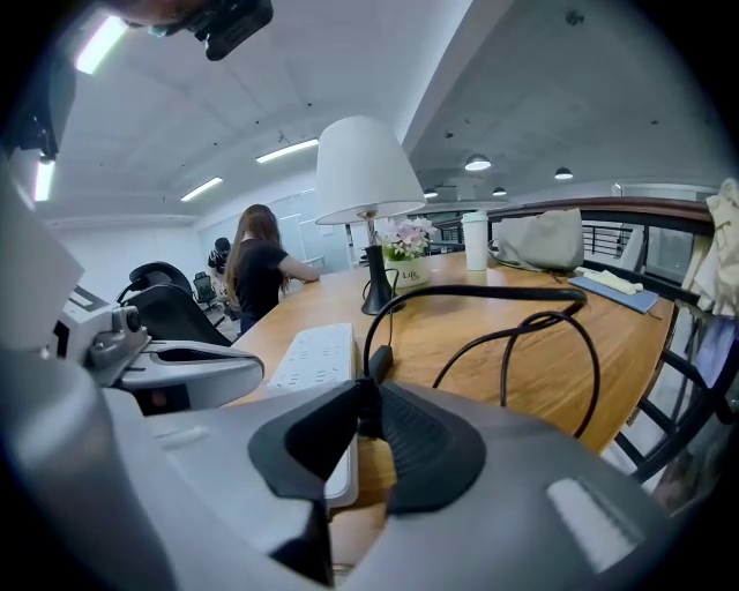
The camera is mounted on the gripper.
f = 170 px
| farther object (the surface at column 427, row 298 | the surface at column 259, row 157) | the surface at column 259, row 157 |
| the surface at column 462, row 166 range from camera | 13.2 ft |
| the surface at column 313, row 300 range from camera | 1.7 ft |
